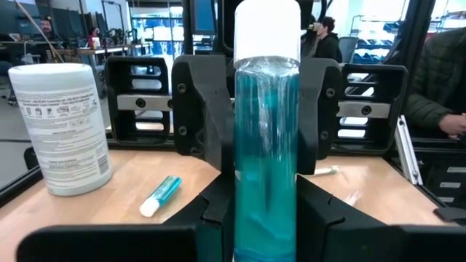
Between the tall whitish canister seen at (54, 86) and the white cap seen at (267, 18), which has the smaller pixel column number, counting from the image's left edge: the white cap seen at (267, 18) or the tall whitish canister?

the tall whitish canister

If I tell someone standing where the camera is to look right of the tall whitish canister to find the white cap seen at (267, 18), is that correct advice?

yes

